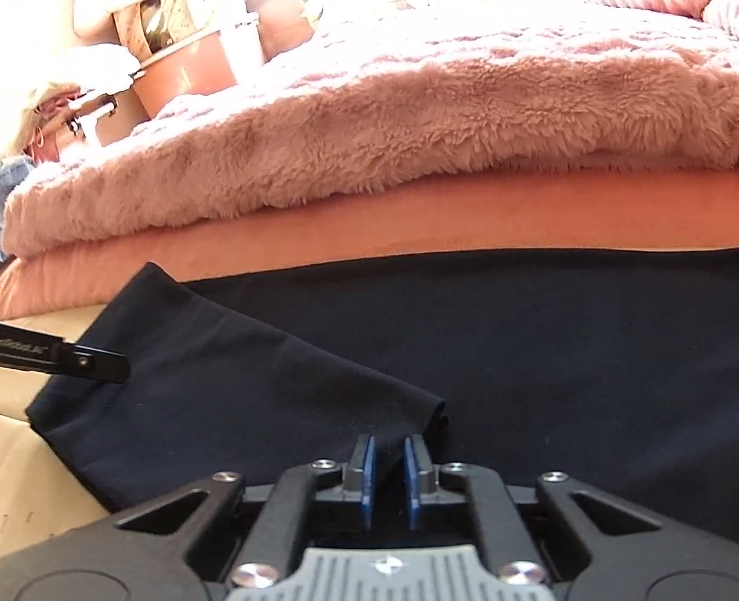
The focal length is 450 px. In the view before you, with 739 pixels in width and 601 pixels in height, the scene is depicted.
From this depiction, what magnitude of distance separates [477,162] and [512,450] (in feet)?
0.766

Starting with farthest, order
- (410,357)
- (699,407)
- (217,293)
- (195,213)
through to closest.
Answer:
1. (195,213)
2. (217,293)
3. (410,357)
4. (699,407)

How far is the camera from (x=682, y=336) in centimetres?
16.7

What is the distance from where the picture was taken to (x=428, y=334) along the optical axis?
222mm

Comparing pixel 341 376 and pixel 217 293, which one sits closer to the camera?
pixel 341 376

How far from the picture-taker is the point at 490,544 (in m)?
0.048

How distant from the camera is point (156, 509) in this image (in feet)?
0.184

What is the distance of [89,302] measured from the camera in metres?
0.442

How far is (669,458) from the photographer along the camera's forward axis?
0.110 meters

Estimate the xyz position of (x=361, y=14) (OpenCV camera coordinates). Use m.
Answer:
(-0.051, -1.246, 1.682)

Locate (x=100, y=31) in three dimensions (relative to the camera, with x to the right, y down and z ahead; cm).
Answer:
(-117.6, -119.3, 144.7)

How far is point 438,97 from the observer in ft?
1.013

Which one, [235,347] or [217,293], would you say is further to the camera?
[217,293]

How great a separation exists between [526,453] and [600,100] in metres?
0.264

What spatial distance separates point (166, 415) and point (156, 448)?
17mm

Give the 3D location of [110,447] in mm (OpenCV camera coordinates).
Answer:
(-112, 60, 163)

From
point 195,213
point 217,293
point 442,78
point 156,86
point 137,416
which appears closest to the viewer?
point 137,416

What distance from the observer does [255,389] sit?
167 millimetres

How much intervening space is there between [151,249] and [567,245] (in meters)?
0.377

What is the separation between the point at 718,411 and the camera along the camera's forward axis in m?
0.131

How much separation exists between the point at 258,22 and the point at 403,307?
2054mm

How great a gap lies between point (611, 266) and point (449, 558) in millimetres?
214

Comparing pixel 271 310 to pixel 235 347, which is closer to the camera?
pixel 235 347
